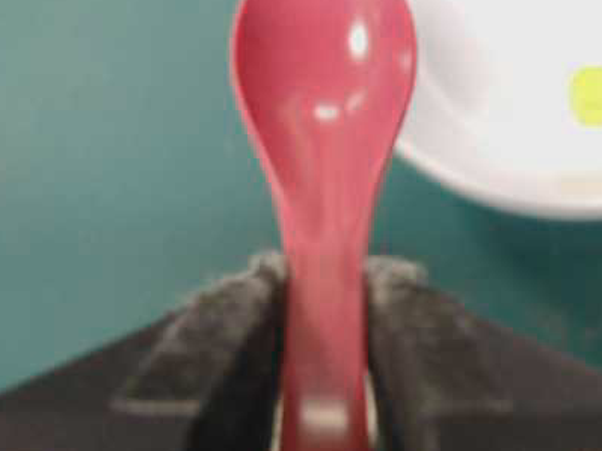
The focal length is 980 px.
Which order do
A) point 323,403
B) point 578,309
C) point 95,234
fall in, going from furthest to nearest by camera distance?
1. point 95,234
2. point 578,309
3. point 323,403

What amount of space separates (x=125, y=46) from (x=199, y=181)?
0.236 feet

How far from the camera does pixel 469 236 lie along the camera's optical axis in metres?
0.317

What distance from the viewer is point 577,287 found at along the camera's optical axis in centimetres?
30.4

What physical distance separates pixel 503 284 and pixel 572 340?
0.091 ft

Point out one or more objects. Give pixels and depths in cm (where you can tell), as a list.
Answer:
- tiny yellow hexagonal prism block (593, 95): 30.8 cm
- pink-red spoon (322, 67)

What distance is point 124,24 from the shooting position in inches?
15.21

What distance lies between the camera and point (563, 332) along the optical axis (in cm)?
29.8

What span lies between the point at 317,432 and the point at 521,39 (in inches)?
8.68

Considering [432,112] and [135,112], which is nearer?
[432,112]

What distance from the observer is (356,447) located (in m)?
0.151

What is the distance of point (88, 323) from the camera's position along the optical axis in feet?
1.060

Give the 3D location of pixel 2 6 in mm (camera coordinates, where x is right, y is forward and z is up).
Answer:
(-120, 400, 88)

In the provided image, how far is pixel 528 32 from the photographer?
1.109 feet

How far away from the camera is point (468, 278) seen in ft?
1.018

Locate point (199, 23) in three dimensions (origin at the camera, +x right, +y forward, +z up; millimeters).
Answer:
(-39, 381, 78)

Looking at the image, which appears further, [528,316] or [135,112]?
[135,112]
